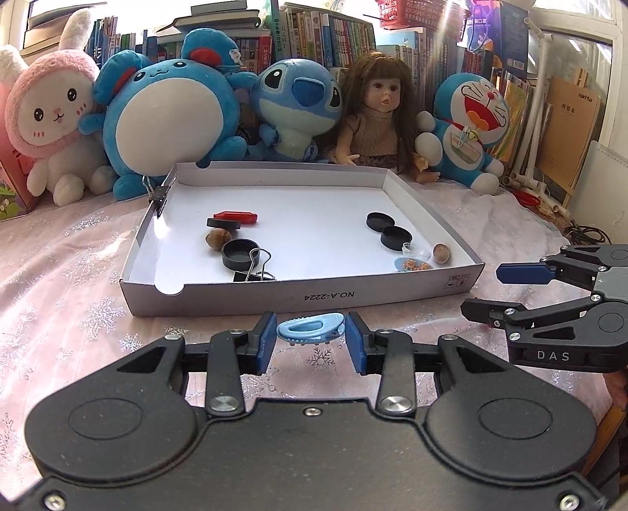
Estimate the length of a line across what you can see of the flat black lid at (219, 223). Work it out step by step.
True size ≈ 3.3 cm
Endpoints: (206, 222), (240, 227)
Apparent size = √((240 − 206)² + (227 − 222)²) = 34 px
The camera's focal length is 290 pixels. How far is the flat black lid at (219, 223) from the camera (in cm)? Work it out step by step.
Distance = focal length × true size / apparent size = 290 × 3.3 / 34 = 28.1 cm
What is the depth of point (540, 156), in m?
0.59
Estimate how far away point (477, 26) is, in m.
0.50
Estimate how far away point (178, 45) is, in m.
0.38
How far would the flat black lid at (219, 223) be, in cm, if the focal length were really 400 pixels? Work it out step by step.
Distance = focal length × true size / apparent size = 400 × 3.3 / 34 = 38.8 cm
